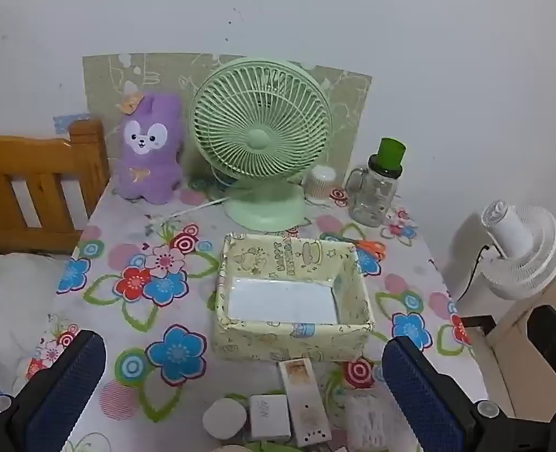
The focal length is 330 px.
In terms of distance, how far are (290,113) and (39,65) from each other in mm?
551

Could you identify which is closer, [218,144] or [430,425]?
[430,425]

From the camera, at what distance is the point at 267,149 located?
1.585 feet

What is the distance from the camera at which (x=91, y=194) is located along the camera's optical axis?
0.69m

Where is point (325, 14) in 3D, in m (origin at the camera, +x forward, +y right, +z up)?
(0.542, 0.101, 0.403)

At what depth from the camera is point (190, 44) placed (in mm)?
556

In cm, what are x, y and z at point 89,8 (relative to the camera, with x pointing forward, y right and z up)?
(46.4, -34.6, 42.5)

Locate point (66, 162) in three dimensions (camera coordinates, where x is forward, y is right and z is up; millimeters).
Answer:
(636, -474, 149)

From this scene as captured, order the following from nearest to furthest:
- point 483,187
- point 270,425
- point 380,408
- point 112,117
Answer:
1. point 270,425
2. point 380,408
3. point 112,117
4. point 483,187

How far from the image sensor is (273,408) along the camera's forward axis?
36.1cm

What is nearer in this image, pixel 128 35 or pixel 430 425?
pixel 430 425

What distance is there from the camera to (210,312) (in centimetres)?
48.3

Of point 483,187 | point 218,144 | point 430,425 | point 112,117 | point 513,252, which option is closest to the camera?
point 430,425

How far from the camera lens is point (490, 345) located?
4.408 feet

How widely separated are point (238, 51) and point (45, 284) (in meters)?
0.58

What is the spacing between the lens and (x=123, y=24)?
0.50m

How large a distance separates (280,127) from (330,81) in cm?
26.4

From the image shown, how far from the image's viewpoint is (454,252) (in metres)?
1.02

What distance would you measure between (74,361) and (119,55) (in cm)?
65.1

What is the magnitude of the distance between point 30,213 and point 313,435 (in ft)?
2.88

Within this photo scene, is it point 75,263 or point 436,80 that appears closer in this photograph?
point 75,263

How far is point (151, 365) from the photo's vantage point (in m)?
0.40

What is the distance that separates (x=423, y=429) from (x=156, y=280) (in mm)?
496
